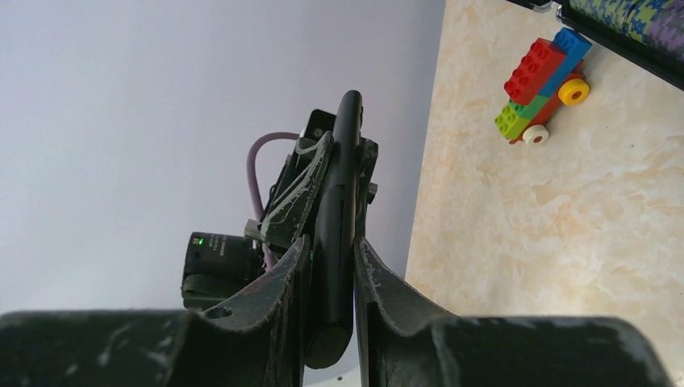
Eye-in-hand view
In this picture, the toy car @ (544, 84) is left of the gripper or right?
right
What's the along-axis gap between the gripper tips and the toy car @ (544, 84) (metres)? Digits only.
0.258
